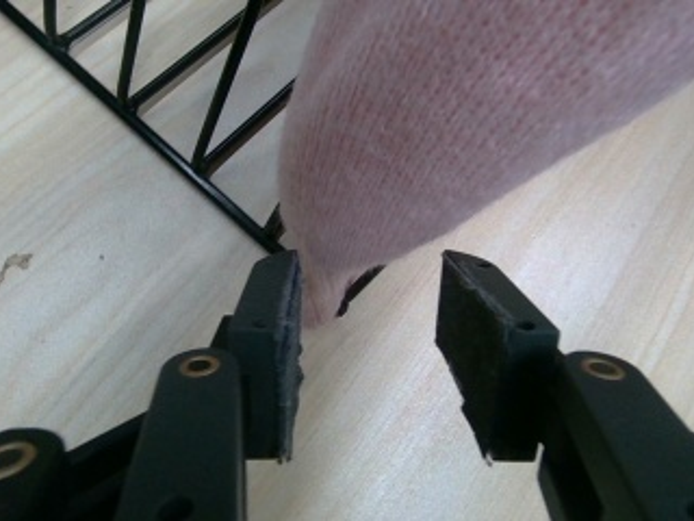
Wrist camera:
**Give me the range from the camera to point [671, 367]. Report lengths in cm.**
17.5 cm

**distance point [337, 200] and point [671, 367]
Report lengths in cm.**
16.0 cm

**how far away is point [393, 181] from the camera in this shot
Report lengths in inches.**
3.1 in

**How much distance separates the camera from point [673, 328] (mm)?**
179 mm

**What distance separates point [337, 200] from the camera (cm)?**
8.1 cm

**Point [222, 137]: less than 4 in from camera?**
no

